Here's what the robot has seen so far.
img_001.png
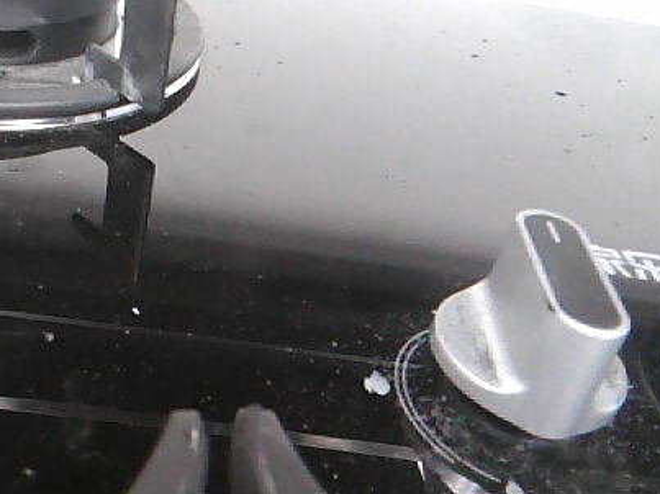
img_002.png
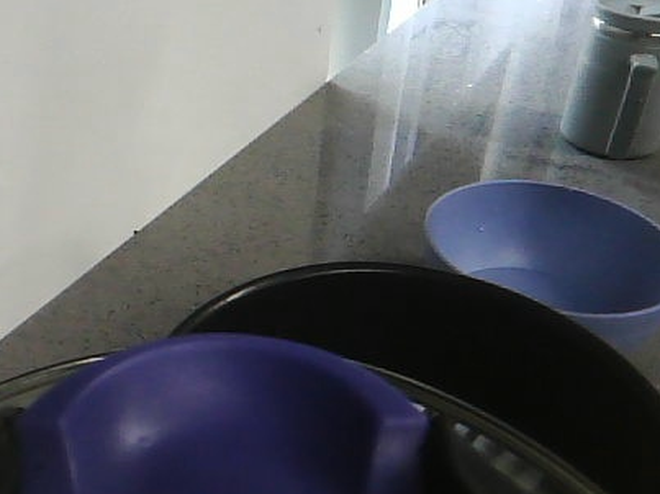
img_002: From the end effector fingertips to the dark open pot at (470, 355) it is 23.9 cm.
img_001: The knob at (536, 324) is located 7.9 cm from the end effector's fingertips.
